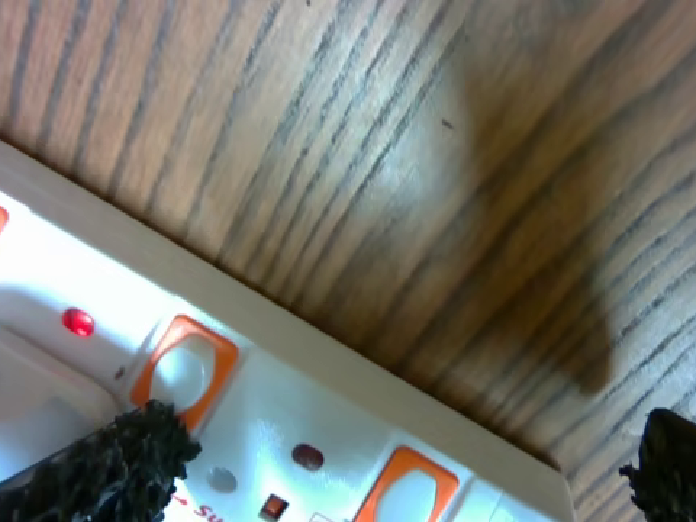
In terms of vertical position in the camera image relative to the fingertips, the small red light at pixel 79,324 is further up.
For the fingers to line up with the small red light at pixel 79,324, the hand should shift 3 inches to the left.
